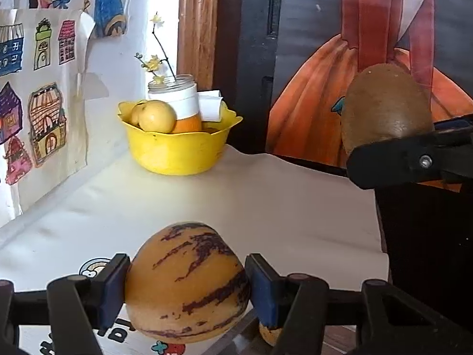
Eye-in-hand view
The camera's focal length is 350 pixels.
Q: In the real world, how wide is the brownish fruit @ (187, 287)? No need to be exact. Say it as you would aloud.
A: Five centimetres
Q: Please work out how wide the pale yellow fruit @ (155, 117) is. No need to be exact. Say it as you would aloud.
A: Six centimetres
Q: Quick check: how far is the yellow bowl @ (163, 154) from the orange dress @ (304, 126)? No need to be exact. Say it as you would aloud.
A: Forty-seven centimetres
